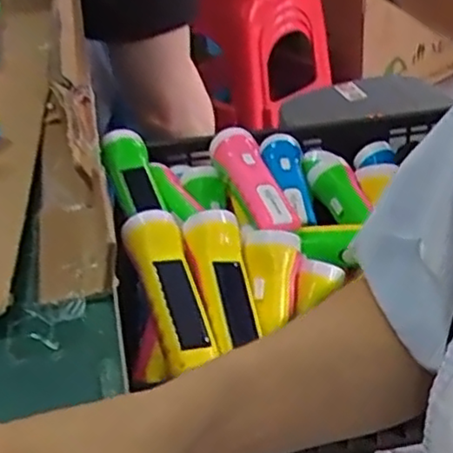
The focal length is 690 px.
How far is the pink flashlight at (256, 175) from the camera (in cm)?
72.9
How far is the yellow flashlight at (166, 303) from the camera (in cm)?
60.8
